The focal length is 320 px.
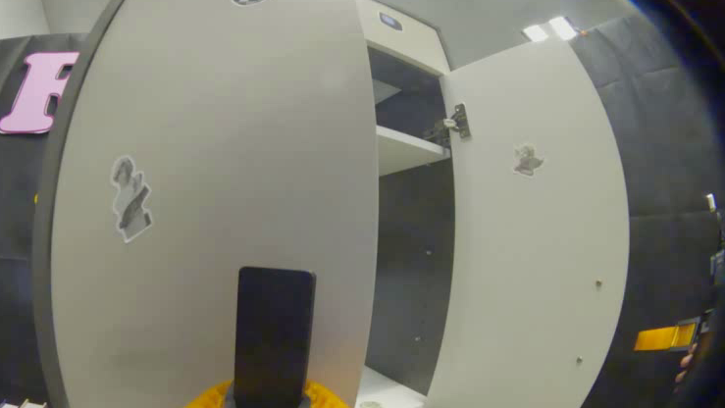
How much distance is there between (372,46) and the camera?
0.186 metres

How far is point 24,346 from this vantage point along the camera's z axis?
139 millimetres

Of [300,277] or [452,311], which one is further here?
[452,311]

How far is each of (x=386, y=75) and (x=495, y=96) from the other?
3.40 inches

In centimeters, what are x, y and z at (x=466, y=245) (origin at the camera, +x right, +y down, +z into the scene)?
(7.1, 2.9, 20.0)

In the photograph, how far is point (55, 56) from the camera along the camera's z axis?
20.0cm

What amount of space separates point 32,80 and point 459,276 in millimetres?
481

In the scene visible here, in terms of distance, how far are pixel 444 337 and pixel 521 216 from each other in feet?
0.344

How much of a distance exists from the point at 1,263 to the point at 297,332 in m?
0.320

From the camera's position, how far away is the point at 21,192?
6.66 inches

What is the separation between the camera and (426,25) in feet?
0.722

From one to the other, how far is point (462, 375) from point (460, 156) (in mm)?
163

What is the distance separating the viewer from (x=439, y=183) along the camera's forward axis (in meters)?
0.231

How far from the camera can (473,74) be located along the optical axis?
19.7cm

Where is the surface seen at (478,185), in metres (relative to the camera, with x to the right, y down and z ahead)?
(0.077, -0.015, 0.197)

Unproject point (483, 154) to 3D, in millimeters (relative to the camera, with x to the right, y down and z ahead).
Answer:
(82, -37, 195)

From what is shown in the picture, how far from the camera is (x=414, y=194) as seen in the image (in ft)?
0.823

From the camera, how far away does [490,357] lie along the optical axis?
163mm

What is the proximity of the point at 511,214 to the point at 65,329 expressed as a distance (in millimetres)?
251

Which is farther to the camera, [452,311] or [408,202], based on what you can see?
[408,202]
